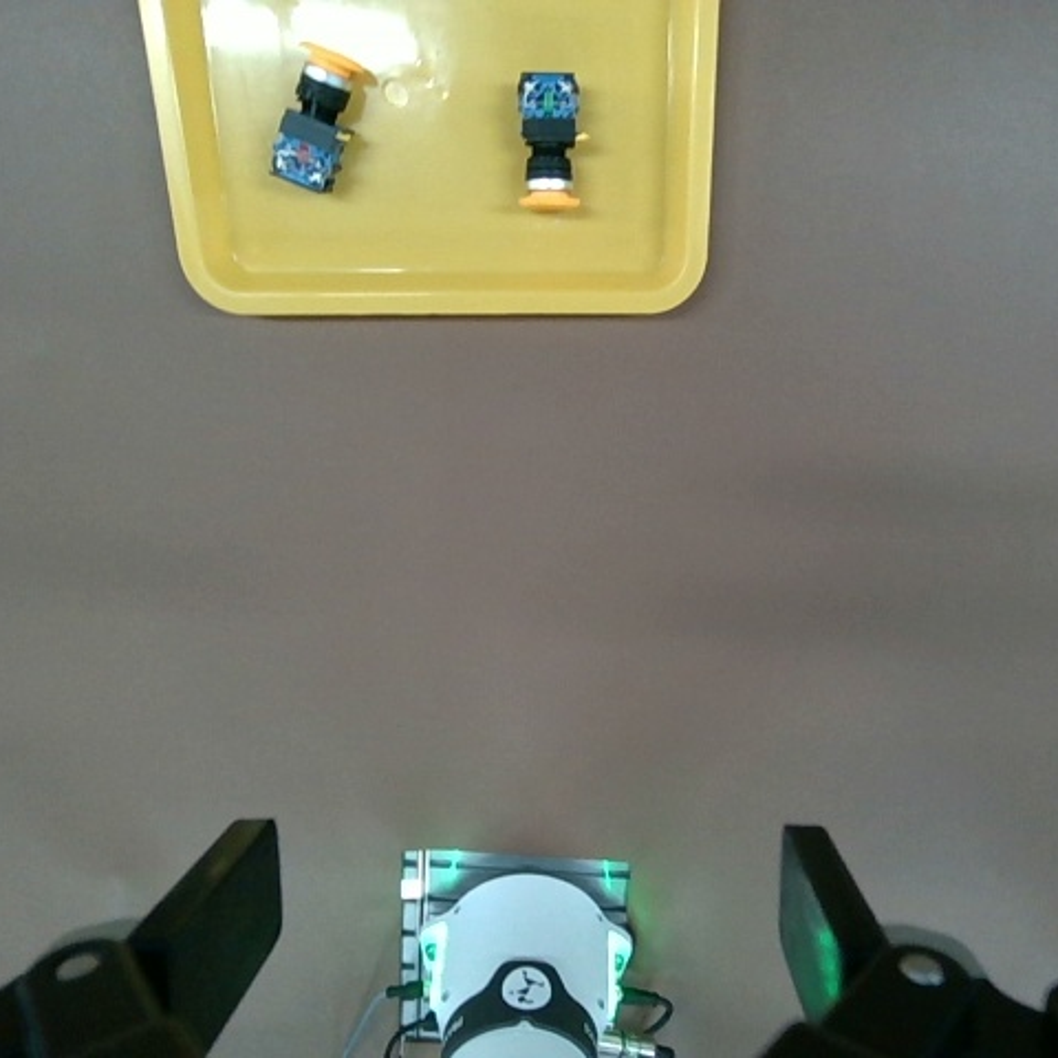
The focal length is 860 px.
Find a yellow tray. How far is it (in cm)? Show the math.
Location: (439, 265)
Edge pixels: (164, 158), (713, 158)
Apparent size = 713 - 164 = 549 px
True size: about 33.6 cm
Depth = focal length * true size / apparent size = 860 * 33.6 / 549 = 52.6 cm
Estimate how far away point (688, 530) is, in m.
0.638
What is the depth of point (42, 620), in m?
0.648
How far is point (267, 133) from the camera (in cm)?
53.7
